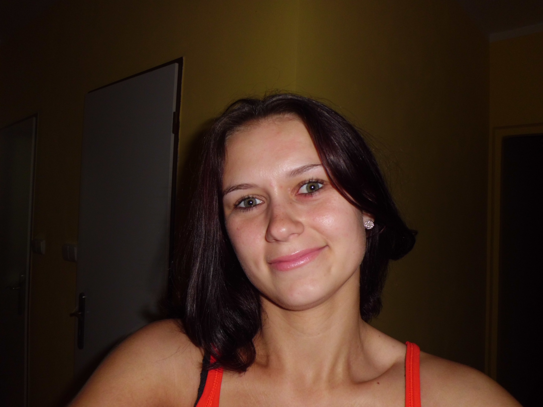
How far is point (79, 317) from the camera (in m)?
1.683
